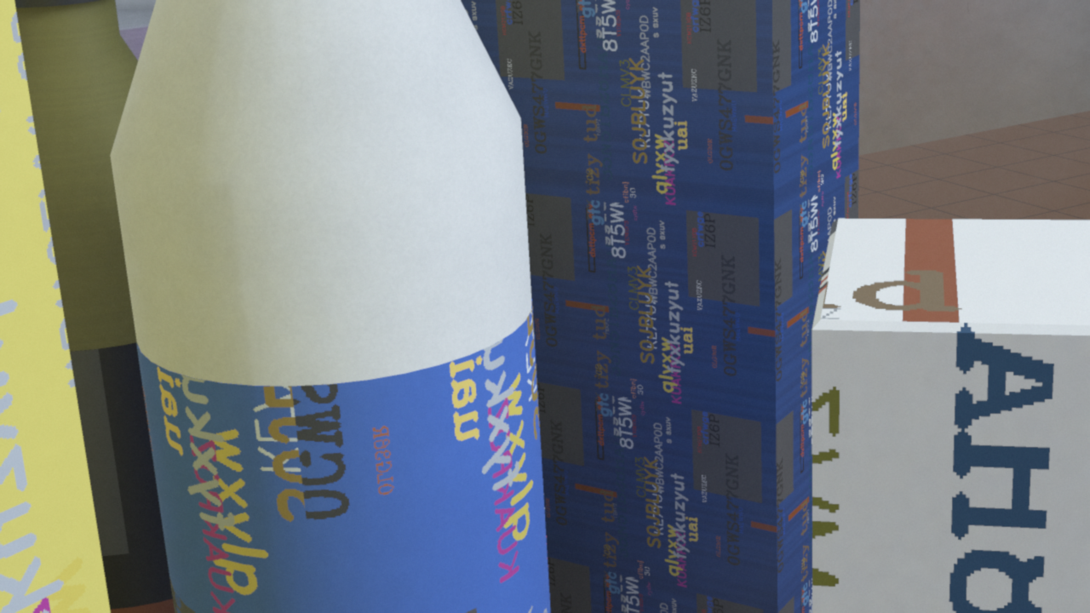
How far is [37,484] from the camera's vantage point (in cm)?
17.3

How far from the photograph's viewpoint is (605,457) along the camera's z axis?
0.410 metres

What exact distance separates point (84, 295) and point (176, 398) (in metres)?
0.082

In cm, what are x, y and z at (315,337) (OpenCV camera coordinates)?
(-3.9, 0.5, 27.3)

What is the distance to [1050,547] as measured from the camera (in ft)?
0.543

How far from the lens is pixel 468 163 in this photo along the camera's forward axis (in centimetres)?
27.8

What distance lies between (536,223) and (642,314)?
0.035 meters

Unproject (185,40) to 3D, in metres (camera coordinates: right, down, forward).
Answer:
(-0.061, -0.045, 0.273)

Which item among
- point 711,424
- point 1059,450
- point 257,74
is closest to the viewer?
point 1059,450

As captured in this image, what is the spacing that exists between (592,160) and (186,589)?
144 mm

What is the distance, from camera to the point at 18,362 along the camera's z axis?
16.9cm

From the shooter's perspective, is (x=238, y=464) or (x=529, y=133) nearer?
(x=238, y=464)

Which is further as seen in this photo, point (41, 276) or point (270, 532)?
point (270, 532)

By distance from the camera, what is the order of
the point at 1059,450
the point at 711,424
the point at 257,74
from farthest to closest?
the point at 711,424 → the point at 257,74 → the point at 1059,450

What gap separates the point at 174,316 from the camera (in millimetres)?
281

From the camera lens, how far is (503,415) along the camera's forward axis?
0.974ft

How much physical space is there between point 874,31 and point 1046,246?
276.0cm

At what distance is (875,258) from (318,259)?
0.376ft

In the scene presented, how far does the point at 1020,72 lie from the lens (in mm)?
2788

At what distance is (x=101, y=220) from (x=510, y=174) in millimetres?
115

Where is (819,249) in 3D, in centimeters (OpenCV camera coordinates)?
(6.7, -1.4, 38.9)

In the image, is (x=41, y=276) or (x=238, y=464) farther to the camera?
(x=238, y=464)

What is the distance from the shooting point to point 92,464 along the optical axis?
371mm
